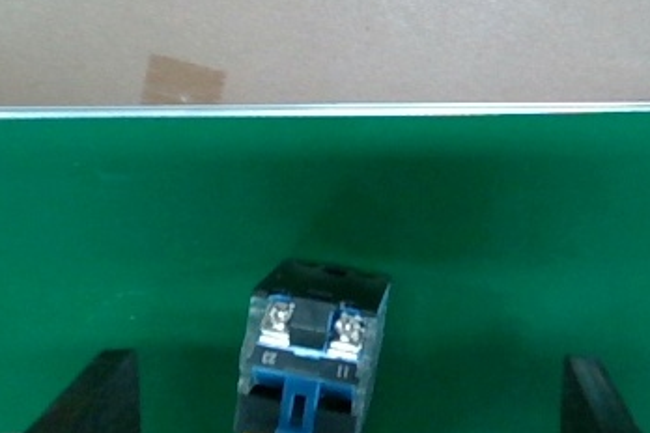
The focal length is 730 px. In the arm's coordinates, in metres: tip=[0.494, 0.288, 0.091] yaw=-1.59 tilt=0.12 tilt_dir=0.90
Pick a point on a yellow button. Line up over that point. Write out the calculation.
Yellow button: at (305, 398)
Going straight down, the gripper lands at: (356, 374)
Offset right in the picture: about -0.008 m
Offset up in the picture: about 0.001 m
Picture right, in the arm's axes = (cos(yaw), sin(yaw)) = (cos(-1.59), sin(-1.59)) = (-0.019, -1.000)
Picture up, in the arm's axes = (-sin(yaw), cos(yaw)) = (1.000, -0.019)
Move = offset right * picture right + offset up * picture up = -0.008 * (-0.019, -1.000) + 0.001 * (1.000, -0.019) = (0.001, 0.008) m
New position = tip + move = (0.494, 0.288) + (0.001, 0.008) = (0.495, 0.296) m
Length of the move = sqrt(0.001^2 + 0.008^2) = 0.008 m
Lined up to begin with (within 0.02 m)? 0.008 < 0.02, so yes
